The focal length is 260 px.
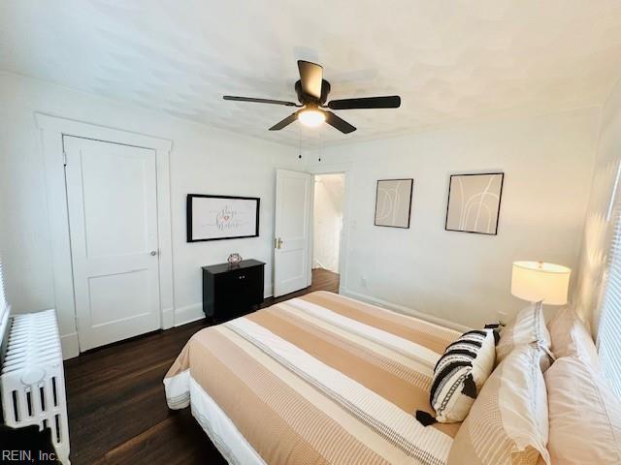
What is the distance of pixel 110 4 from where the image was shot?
125cm

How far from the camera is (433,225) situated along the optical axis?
308cm

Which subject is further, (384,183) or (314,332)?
(384,183)

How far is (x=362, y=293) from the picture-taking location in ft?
12.5

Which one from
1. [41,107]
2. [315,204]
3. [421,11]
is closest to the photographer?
[421,11]

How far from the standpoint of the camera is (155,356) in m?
2.51

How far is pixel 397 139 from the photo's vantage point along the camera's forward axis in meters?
3.32

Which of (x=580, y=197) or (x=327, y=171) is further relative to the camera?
(x=327, y=171)

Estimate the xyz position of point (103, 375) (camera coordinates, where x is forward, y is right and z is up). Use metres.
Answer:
(2.20, -1.77, -1.22)

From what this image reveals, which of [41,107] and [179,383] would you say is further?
[41,107]

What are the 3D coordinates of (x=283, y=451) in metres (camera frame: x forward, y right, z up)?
(1.05, -0.11, -0.89)

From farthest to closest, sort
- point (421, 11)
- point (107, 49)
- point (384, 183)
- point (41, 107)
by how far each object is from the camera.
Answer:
point (384, 183)
point (41, 107)
point (107, 49)
point (421, 11)

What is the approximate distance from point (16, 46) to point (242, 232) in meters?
2.47

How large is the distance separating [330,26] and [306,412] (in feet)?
6.23

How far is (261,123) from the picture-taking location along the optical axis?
2982mm

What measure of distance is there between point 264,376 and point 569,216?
2.87 metres

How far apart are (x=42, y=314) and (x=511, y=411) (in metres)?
2.91

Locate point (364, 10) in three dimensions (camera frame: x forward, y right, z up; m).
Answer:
(1.24, 0.26, 1.07)

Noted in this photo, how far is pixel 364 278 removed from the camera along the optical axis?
3.77m

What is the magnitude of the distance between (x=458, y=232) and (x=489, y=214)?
35 cm

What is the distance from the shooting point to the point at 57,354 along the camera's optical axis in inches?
60.0

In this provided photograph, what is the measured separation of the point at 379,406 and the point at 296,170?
11.8 feet

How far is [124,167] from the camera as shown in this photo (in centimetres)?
254
